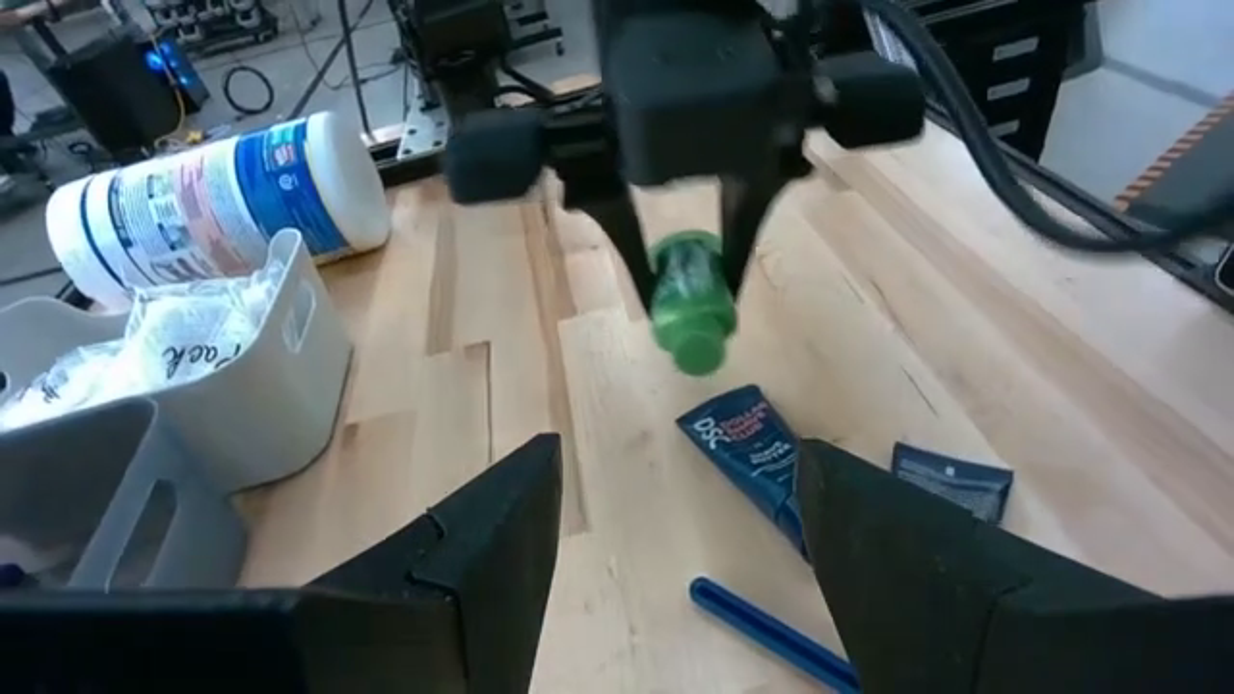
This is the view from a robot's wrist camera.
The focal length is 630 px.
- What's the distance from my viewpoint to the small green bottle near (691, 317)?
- 26 centimetres.
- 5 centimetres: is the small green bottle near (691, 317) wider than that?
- Nope.
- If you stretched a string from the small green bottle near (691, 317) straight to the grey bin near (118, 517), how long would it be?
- 23 centimetres.
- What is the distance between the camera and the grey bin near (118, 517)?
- 23 centimetres.
